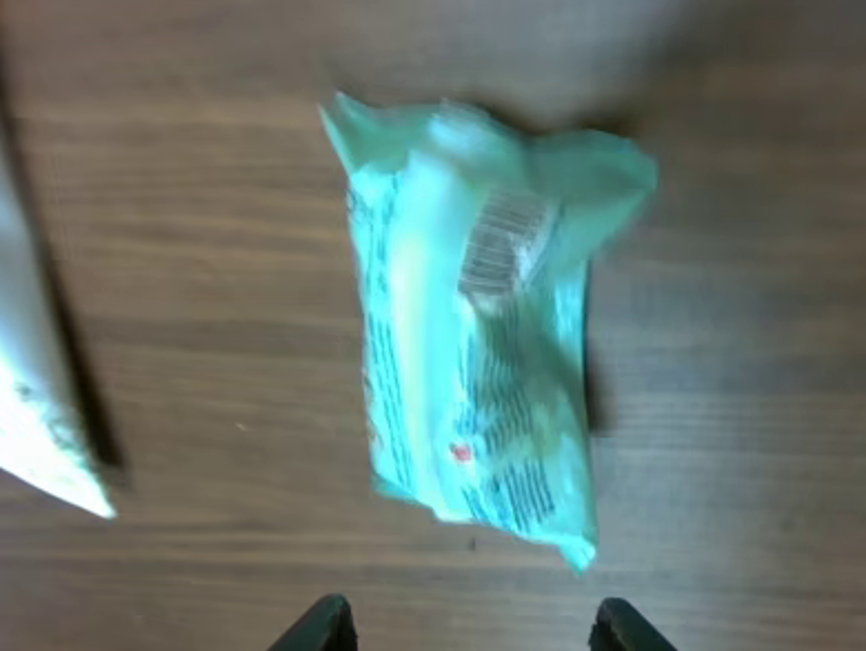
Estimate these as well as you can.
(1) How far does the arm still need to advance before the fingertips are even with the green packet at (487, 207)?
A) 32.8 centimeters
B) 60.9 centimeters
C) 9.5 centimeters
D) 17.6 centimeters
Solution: C
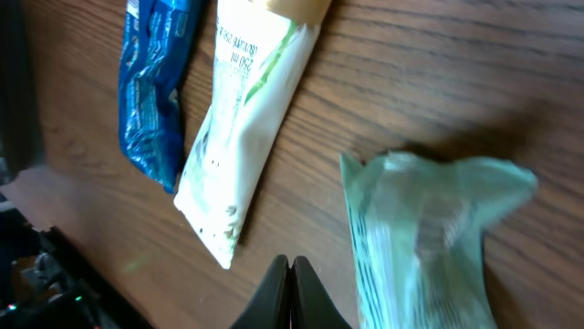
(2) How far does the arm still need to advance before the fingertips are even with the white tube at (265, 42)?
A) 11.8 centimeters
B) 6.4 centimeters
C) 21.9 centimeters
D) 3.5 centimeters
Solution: B
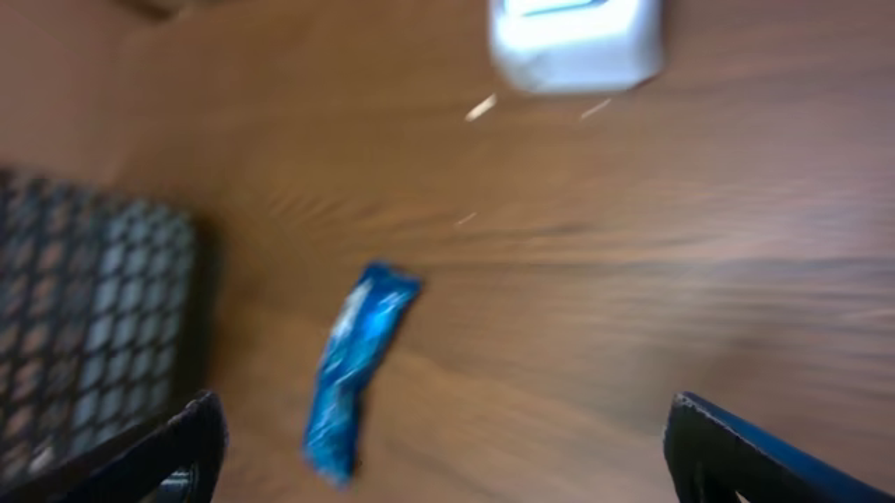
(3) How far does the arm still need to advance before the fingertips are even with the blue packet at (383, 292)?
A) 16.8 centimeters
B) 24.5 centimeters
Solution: B
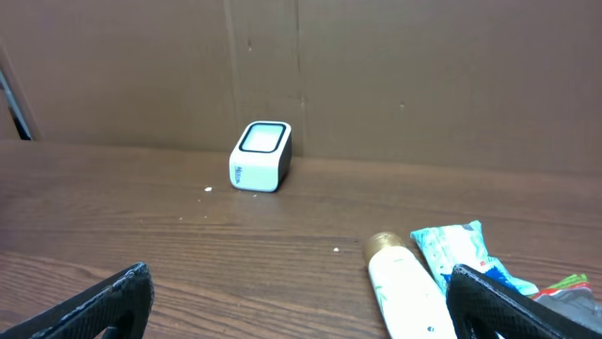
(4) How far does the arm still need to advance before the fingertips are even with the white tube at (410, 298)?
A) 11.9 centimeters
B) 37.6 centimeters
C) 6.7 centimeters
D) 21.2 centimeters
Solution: A
